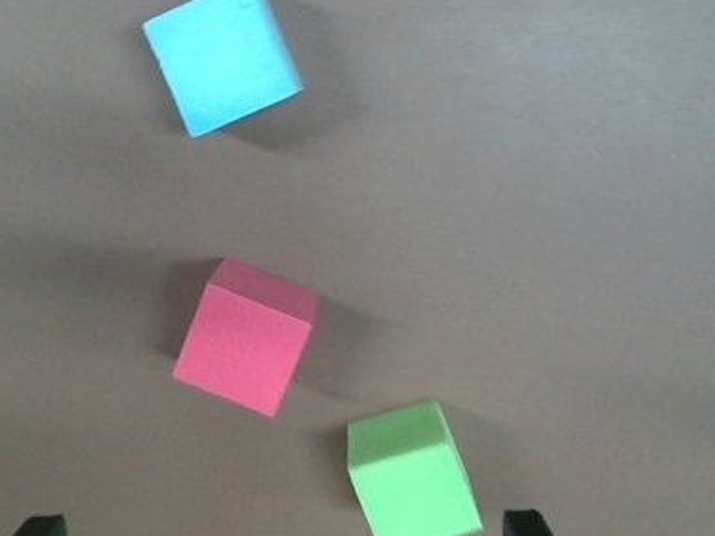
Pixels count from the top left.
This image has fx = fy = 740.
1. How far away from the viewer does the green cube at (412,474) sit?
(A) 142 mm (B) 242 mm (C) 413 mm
(C)
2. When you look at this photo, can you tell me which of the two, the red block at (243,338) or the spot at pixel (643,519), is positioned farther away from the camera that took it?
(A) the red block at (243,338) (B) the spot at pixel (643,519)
(B)
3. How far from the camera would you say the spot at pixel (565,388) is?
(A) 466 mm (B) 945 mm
(A)
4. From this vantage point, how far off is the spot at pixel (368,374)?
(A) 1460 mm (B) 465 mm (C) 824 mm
(B)
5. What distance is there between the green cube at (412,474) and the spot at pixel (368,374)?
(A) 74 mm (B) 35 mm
(A)
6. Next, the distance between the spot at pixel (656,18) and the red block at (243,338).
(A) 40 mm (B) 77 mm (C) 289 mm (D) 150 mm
(C)
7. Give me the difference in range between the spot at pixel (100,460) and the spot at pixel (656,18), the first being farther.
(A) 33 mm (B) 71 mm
(B)
